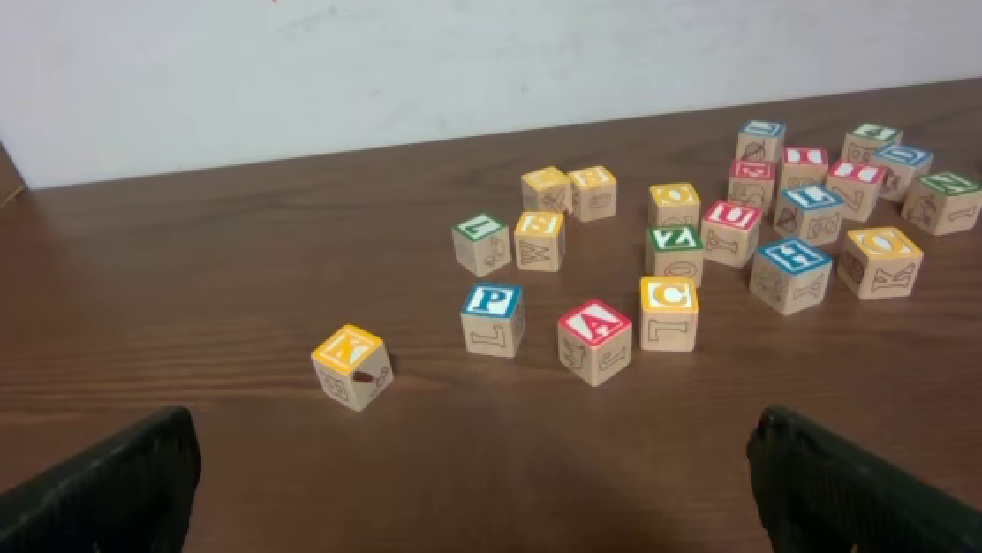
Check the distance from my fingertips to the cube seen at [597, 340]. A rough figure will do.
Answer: 21 cm
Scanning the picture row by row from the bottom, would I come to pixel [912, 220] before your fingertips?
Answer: no
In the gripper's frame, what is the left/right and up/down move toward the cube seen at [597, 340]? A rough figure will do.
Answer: right: 7 cm, down: 11 cm
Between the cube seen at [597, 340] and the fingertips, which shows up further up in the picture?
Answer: the cube seen at [597, 340]
